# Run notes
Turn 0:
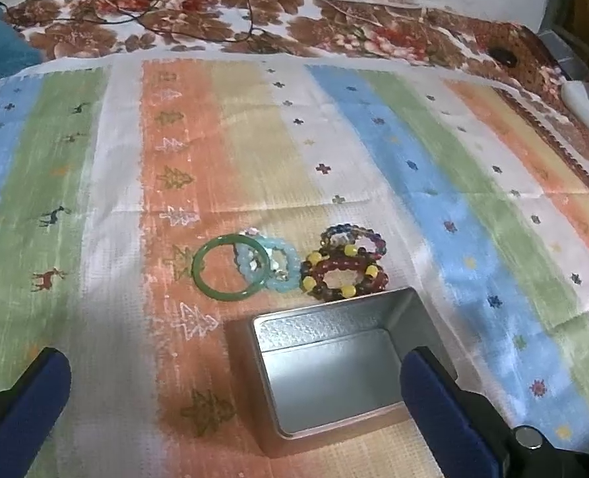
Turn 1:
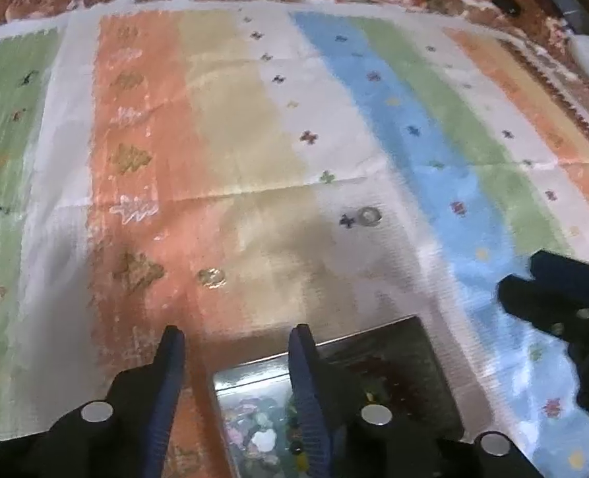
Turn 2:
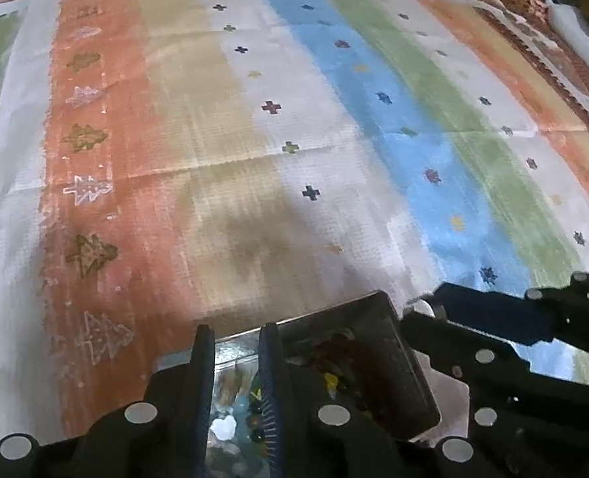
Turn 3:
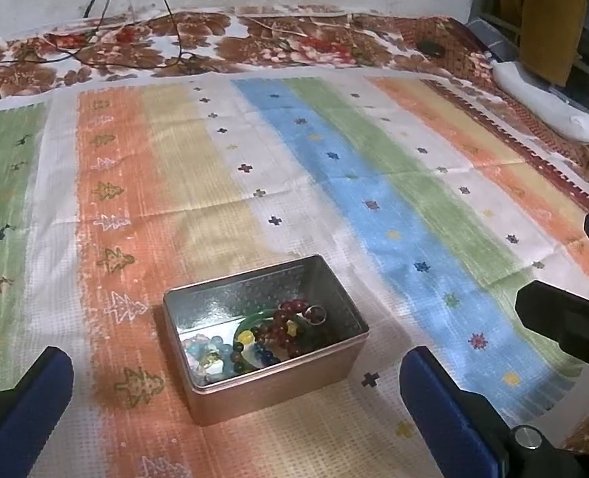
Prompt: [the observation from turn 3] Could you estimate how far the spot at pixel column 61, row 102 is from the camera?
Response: About 65 cm.

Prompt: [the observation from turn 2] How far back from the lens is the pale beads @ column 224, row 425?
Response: About 24 cm.

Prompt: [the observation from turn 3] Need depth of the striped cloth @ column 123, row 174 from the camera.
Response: About 51 cm.

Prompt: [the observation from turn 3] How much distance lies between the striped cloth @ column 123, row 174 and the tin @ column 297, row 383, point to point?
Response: About 38 cm.

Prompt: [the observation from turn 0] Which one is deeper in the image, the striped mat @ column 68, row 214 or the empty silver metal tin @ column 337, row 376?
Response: The striped mat.

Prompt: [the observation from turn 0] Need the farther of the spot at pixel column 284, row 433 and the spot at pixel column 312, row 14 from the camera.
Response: The spot at pixel column 312, row 14.

